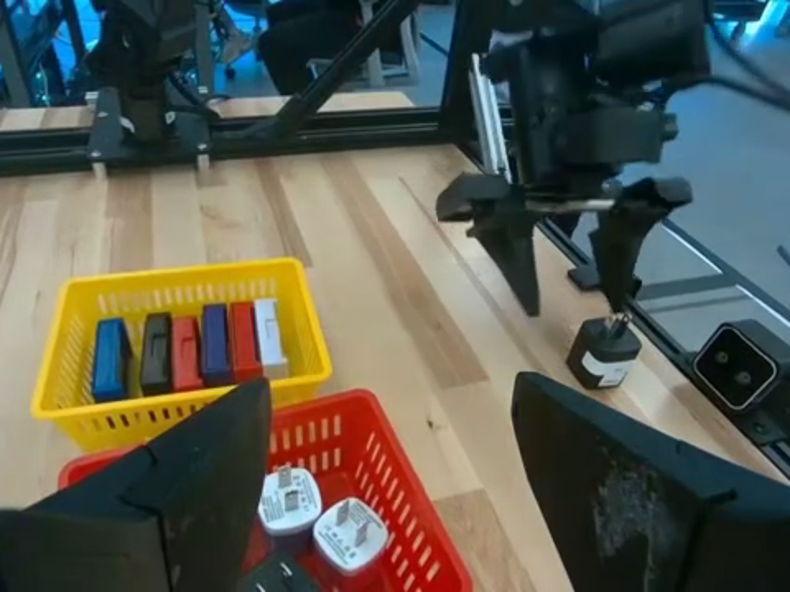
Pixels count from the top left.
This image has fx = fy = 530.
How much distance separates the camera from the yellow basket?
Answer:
roughly 10.8 inches
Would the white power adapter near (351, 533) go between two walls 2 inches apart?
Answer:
yes
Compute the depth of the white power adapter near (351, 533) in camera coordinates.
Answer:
roughly 9.6 inches
